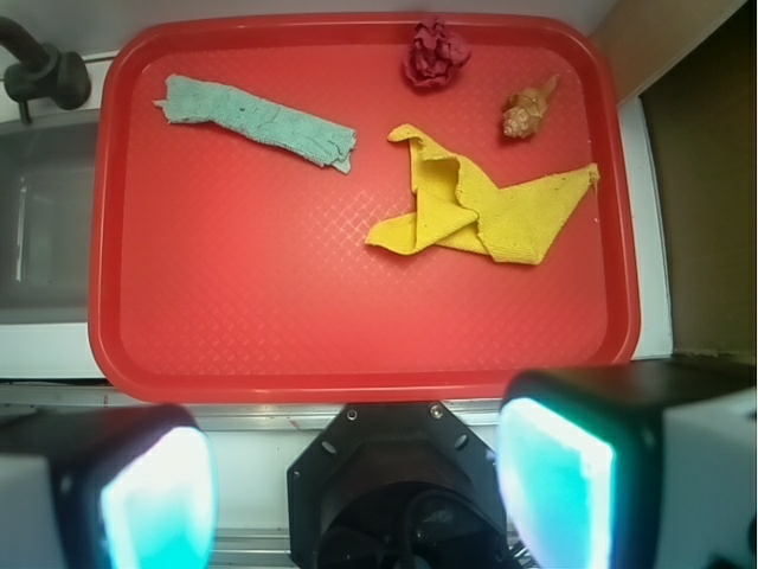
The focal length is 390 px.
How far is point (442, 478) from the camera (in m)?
0.212
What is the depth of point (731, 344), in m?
0.249
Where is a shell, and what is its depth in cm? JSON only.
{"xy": [527, 109], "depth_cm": 28.6}
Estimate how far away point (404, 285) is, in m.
0.294
